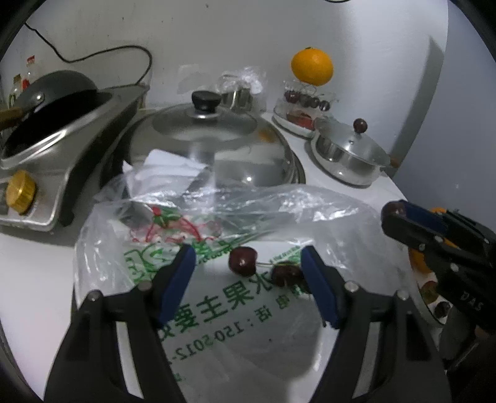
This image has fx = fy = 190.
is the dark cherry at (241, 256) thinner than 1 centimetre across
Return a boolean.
false
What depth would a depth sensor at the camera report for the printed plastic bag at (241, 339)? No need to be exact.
Roughly 13 centimetres.
